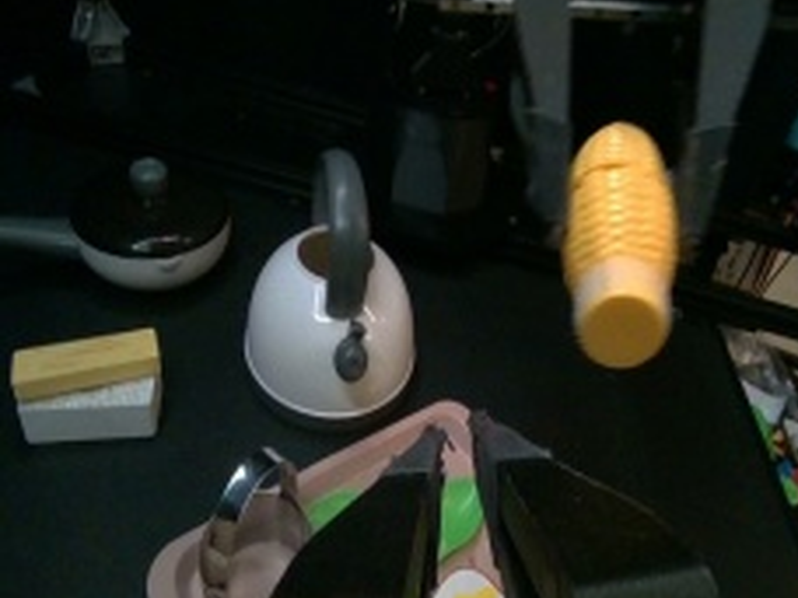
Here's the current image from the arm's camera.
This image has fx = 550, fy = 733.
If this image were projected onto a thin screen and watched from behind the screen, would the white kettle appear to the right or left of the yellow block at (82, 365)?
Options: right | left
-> left
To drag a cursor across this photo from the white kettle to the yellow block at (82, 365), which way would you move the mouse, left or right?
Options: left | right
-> left
